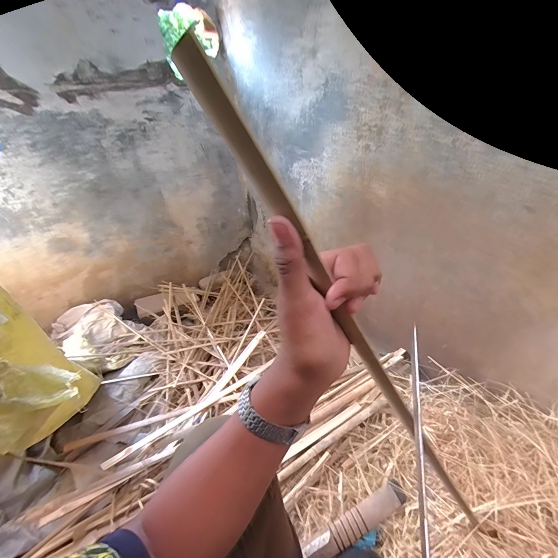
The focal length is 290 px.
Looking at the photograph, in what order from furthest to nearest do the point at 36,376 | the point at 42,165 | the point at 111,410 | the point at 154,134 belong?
the point at 154,134 → the point at 42,165 → the point at 111,410 → the point at 36,376

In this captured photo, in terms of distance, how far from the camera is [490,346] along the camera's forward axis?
0.79 m

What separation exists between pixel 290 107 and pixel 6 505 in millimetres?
1376

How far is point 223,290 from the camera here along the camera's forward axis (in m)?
1.39

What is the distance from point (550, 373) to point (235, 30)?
1.50 metres

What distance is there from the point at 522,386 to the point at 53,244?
1642mm

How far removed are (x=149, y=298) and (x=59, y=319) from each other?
35.9 centimetres

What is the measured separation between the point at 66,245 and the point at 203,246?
0.59 m

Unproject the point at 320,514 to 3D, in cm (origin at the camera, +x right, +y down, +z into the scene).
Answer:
(9.5, 53.3, 64.7)

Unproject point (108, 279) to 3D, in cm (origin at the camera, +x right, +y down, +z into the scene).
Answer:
(-77.3, 0.3, 129.4)

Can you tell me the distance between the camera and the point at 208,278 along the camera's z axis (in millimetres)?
1509

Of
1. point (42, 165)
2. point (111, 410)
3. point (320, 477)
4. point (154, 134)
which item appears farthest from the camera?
point (154, 134)

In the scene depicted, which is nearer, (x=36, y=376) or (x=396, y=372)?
(x=36, y=376)

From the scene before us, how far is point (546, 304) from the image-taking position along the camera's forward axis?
0.63m

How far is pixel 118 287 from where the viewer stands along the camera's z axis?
136.3cm

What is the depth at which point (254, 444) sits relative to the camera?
239 mm

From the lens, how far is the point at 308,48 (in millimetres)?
868

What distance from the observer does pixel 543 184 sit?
56.3cm

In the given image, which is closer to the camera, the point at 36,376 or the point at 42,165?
the point at 36,376

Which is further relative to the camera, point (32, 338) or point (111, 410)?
point (111, 410)

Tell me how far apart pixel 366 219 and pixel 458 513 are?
30.24 inches

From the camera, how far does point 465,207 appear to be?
0.70 meters

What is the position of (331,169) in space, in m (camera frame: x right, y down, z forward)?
(0.181, -0.381, 0.995)
